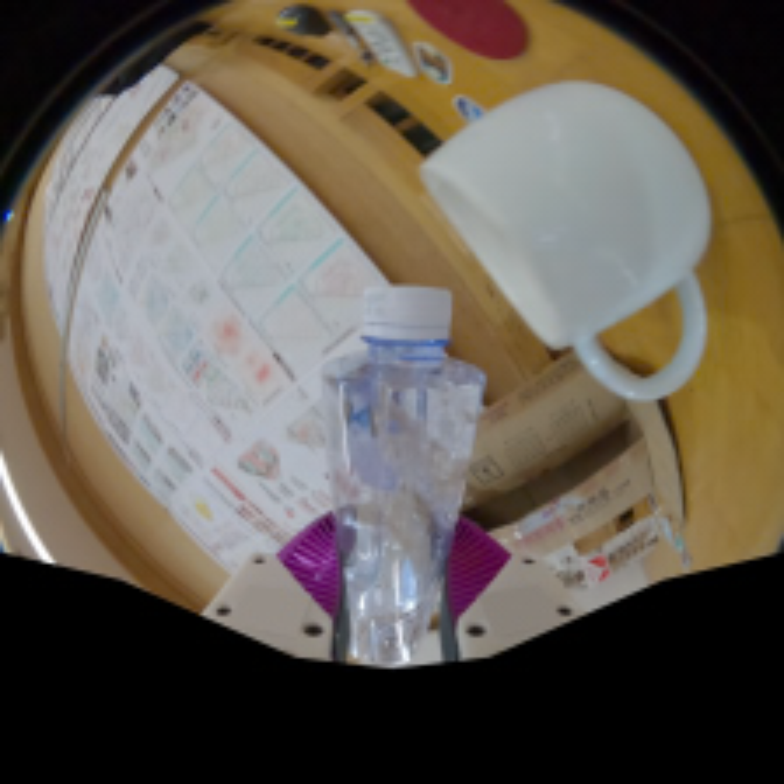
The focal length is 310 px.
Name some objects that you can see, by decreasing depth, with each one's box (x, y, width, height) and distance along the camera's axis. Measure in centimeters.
white printed poster: [70, 84, 315, 486]; 47.7 cm
cardboard box: [469, 357, 213, 231]; 30.6 cm

